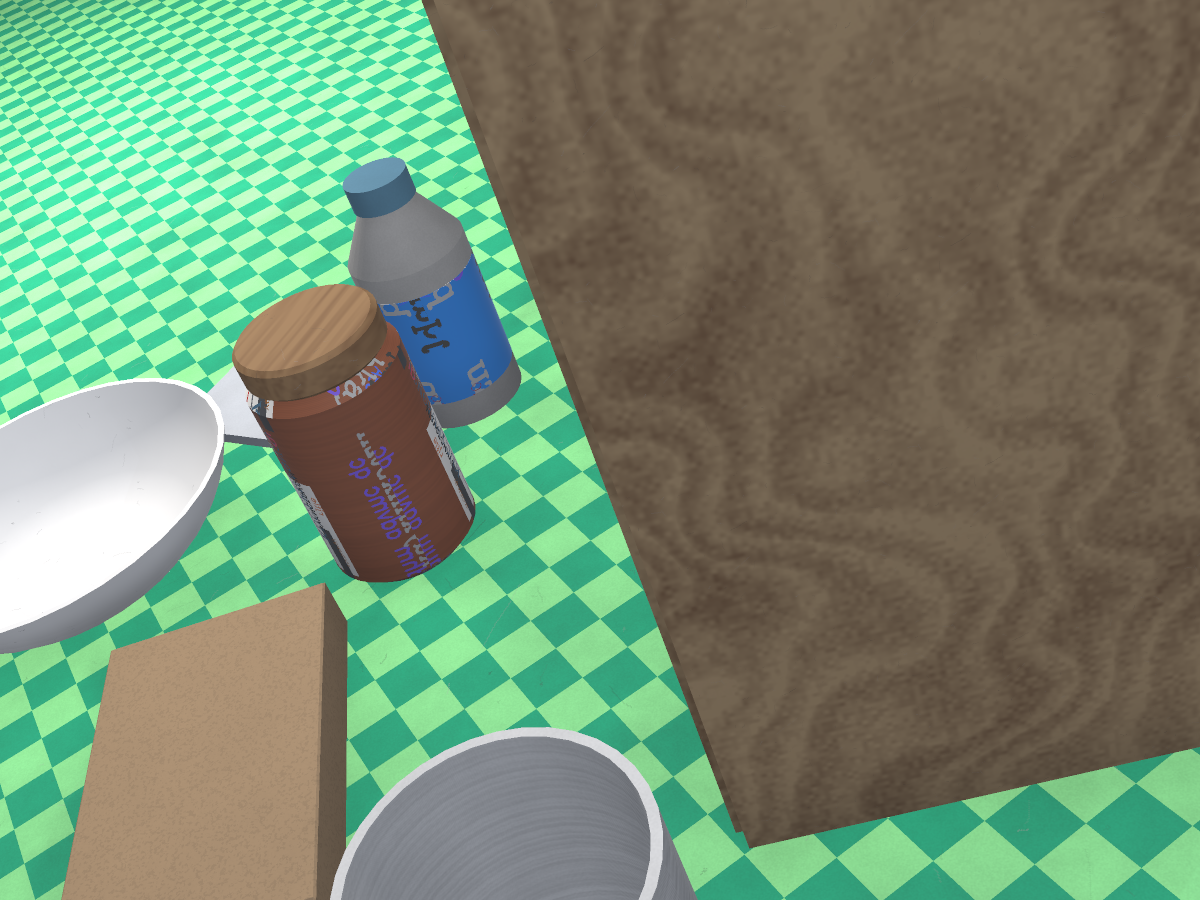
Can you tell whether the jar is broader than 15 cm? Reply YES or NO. NO.
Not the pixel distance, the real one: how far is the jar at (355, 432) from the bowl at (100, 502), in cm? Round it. ~23 cm.
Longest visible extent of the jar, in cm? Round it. ~13 cm.
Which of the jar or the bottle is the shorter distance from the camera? The jar.
